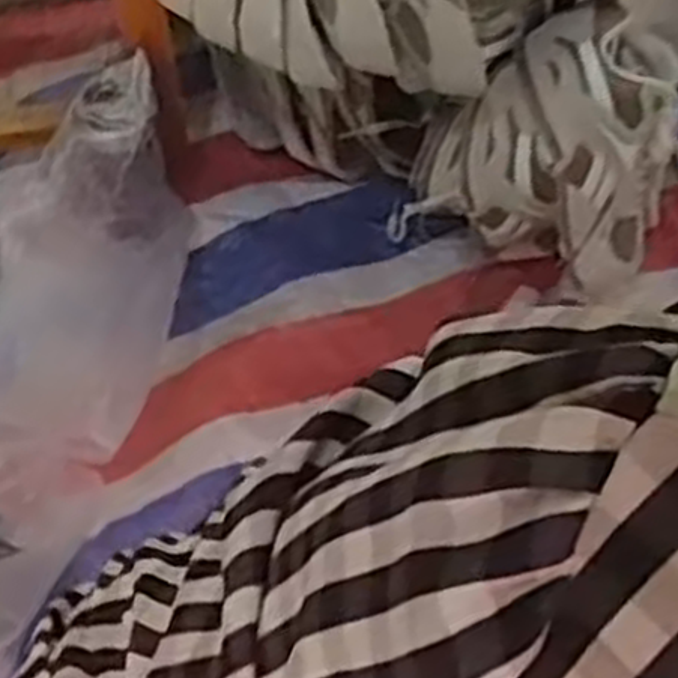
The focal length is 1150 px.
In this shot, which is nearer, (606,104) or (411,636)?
(411,636)

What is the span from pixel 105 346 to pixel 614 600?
2.594ft

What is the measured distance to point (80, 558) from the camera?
3.012ft

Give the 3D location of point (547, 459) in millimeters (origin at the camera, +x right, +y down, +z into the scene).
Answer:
(35, 20, 207)

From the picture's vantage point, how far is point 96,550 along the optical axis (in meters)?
0.91

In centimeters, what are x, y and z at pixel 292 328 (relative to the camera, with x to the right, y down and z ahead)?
(-4.2, -1.0, 101.4)

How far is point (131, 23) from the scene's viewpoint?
95.1 cm

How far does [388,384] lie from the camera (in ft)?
1.09

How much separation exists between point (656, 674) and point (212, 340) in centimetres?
83.0

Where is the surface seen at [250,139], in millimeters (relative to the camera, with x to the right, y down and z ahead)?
(-85, -193, 1093)

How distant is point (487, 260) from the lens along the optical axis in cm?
103.6

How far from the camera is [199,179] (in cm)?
114.2

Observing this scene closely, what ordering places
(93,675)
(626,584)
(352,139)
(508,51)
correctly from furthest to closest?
1. (352,139)
2. (508,51)
3. (93,675)
4. (626,584)

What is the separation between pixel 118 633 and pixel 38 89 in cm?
83.4

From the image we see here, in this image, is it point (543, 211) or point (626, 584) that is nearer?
point (626, 584)

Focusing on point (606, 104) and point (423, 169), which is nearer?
point (606, 104)

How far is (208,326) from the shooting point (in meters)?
1.01

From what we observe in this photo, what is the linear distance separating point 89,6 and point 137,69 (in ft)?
0.98

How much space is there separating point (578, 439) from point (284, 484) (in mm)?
124

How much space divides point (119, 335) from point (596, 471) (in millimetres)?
798

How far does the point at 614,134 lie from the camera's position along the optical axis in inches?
32.97

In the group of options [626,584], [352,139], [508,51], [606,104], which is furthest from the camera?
[352,139]

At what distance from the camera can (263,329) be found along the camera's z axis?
1.01 m
